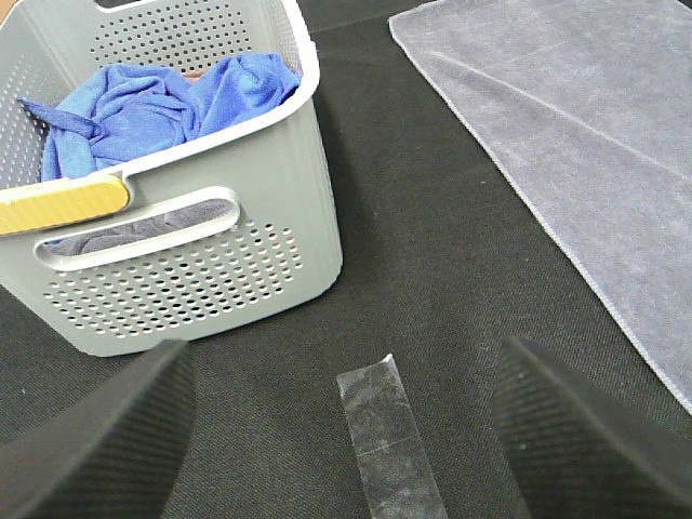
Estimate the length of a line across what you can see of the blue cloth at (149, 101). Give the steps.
Real span ≈ 23.2 cm
Endpoints: (47, 136), (280, 59)
Apparent span = √((280 − 47)² + (136 − 59)²) = 245 px
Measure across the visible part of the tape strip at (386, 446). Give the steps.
Real span ≈ 4.3 cm
Endpoints: (357, 457), (418, 436)
Apparent span = √((418 − 357)² + (457 − 436)²) = 65 px
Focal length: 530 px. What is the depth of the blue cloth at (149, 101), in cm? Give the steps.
Distance = focal length × real span / apparent span = 530 × 23.2 / 245 = 50.2 cm
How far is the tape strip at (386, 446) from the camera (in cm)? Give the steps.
Distance = focal length × real span / apparent span = 530 × 4.3 / 65 = 35.1 cm
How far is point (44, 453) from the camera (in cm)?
7.3
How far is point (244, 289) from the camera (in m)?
0.392
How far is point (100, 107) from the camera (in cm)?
52.9
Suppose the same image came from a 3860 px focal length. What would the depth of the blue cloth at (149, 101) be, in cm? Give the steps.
Distance = focal length × real span / apparent span = 3860 × 23.2 / 245 = 365.5 cm
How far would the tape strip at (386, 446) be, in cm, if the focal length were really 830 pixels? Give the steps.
Distance = focal length × real span / apparent span = 830 × 4.3 / 65 = 54.9 cm
